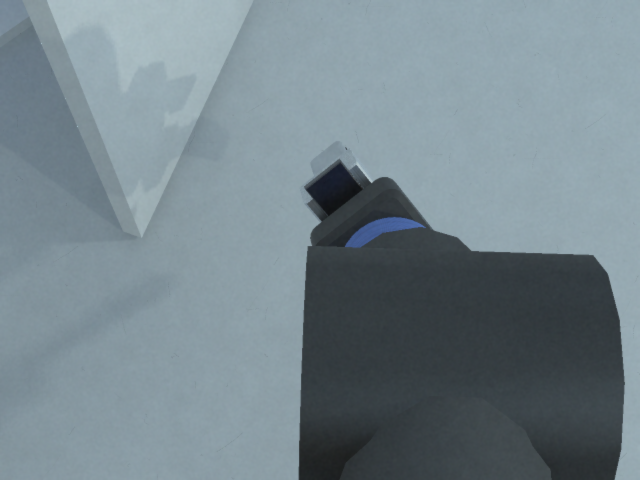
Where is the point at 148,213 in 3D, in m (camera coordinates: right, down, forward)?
(-0.117, -0.018, 0.708)

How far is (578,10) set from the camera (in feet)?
2.59

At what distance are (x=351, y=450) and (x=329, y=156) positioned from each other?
0.943ft

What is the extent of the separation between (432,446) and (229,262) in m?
0.41

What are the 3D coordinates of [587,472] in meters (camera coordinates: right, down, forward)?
(0.086, 0.075, 0.332)

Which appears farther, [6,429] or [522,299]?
[6,429]

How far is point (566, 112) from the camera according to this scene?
0.75 meters

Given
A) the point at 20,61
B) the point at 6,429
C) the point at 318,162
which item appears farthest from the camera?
the point at 20,61

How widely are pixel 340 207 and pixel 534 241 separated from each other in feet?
0.83

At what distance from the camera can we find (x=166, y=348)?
2.246ft

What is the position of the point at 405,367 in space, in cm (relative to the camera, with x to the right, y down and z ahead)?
(2.7, 4.0, 32.6)

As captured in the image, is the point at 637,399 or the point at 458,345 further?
the point at 637,399

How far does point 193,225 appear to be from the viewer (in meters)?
0.72

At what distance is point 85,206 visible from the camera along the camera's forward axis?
723mm

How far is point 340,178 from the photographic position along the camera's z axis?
503 mm

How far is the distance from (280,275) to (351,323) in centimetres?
37.5

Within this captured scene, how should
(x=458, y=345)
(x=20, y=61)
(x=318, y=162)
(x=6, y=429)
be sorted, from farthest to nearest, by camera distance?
1. (x=20, y=61)
2. (x=6, y=429)
3. (x=318, y=162)
4. (x=458, y=345)

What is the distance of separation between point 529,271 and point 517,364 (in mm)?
37

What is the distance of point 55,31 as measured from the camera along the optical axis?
0.48 metres

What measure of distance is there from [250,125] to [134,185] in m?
0.12

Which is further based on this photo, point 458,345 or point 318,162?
point 318,162

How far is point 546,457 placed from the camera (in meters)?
0.33

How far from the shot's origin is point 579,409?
32.6cm
